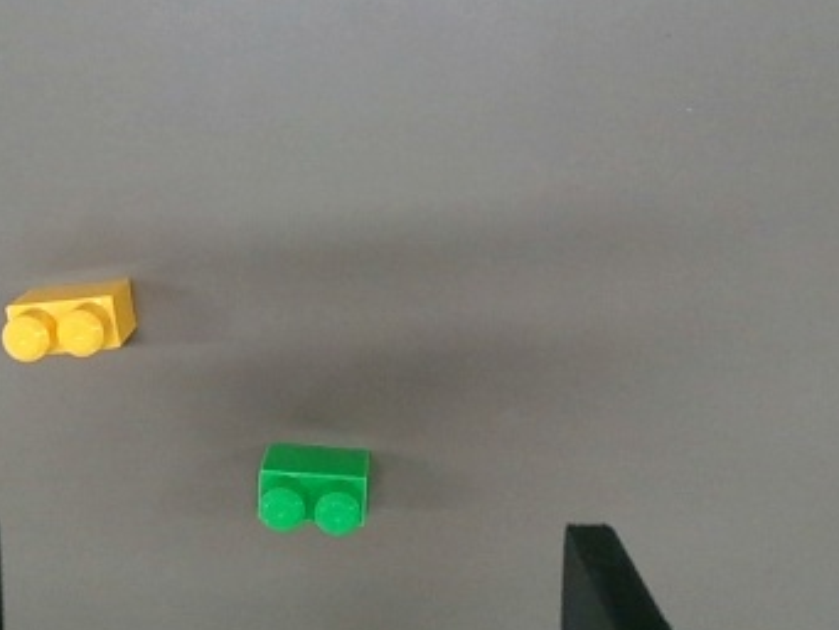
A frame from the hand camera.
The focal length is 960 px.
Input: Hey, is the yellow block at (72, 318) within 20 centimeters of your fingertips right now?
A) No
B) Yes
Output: A
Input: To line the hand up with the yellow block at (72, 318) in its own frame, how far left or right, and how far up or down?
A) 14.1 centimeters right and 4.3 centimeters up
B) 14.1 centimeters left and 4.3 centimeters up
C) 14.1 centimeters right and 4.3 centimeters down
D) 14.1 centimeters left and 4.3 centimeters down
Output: D
